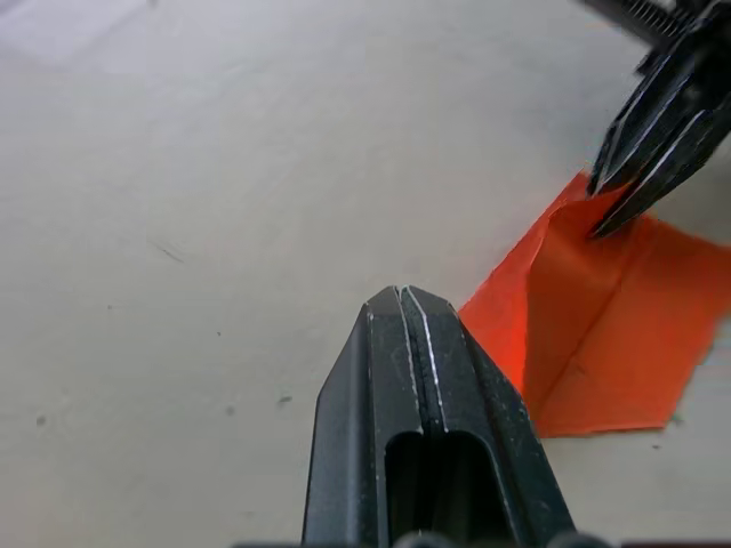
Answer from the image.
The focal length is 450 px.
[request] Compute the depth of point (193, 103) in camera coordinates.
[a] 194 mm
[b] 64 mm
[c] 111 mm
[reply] a
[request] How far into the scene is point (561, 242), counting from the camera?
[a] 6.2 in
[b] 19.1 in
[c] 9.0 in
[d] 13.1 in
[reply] a
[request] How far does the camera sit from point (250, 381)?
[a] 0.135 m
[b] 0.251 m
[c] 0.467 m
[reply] a
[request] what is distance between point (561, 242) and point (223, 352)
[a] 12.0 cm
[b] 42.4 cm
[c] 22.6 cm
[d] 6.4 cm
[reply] a
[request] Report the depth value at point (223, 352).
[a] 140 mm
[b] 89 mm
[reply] a
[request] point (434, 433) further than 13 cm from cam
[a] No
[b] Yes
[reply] a
